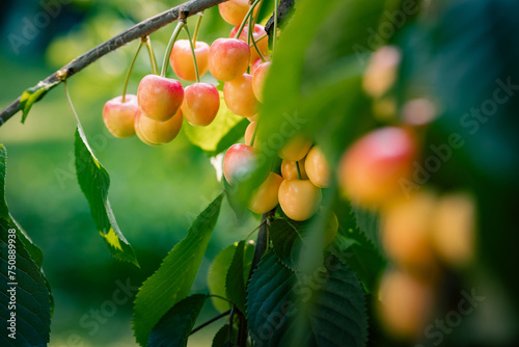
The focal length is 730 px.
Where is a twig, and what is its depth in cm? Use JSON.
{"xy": [210, 321], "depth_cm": 37.1}
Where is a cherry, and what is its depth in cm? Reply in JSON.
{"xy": [377, 164], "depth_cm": 20.0}
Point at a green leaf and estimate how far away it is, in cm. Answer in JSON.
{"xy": [100, 199], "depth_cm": 33.8}
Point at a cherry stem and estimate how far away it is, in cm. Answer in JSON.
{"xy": [130, 72], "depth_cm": 36.4}
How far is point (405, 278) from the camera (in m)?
0.20
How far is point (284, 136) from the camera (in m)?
0.19
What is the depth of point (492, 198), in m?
0.18
